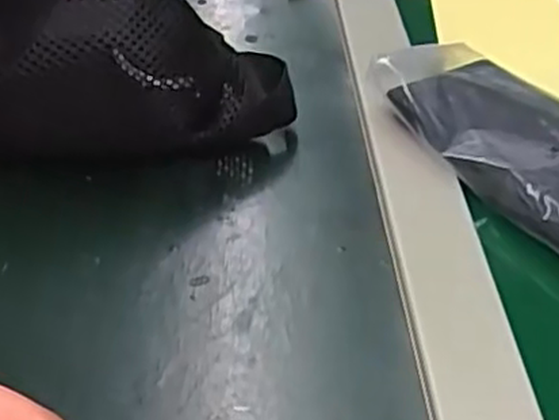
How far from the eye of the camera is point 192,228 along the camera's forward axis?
38.2cm

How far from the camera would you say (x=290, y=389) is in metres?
0.316

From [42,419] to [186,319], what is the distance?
0.106 meters

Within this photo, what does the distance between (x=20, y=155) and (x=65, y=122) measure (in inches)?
1.19

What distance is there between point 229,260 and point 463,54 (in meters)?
0.205

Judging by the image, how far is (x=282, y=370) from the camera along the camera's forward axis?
1.058 feet

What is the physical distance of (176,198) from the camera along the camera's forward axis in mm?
403

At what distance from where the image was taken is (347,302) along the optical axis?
35.0 cm

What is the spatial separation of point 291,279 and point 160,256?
6.0cm

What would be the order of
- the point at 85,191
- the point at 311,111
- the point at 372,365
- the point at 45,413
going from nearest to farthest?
the point at 45,413, the point at 372,365, the point at 85,191, the point at 311,111

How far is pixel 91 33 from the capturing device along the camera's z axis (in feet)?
1.273

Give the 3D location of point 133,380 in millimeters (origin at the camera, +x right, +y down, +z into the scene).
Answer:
(-57, 66, 317)

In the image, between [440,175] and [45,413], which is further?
[440,175]

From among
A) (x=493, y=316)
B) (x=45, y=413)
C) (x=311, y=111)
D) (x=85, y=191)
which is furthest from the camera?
(x=311, y=111)

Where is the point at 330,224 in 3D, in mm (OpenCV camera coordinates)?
(24, 6, 383)

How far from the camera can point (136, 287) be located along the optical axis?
352mm

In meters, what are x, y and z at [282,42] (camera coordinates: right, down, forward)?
(0.001, -0.106, 0.508)

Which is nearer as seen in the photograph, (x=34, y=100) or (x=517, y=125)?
(x=34, y=100)

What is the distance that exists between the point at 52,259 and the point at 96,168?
0.061m

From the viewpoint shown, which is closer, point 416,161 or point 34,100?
point 34,100

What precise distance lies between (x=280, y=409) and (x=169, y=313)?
6.4 centimetres

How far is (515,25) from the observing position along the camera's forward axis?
25.72 inches

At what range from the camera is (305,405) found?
0.311 metres
